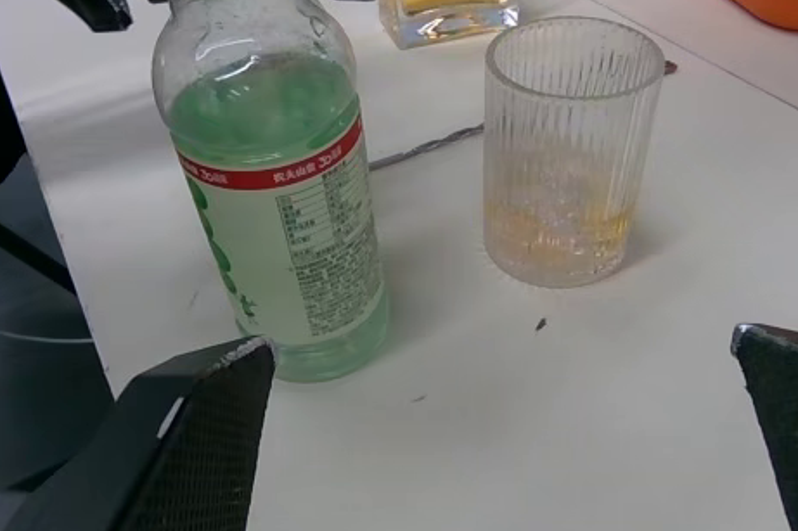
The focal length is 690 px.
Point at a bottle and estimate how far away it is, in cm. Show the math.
Pixel: (255, 92)
Endpoints: (175, 145), (359, 119)
Span in pixels = √((359 - 175)² + (145 - 119)²) = 186 px
Actual span ≈ 5.6 cm
Distance from the camera = focal length × actual span / span in pixels = 690 × 5.6 / 186 = 20.8 cm
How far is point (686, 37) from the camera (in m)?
0.465
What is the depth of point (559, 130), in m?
0.256
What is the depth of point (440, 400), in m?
0.263
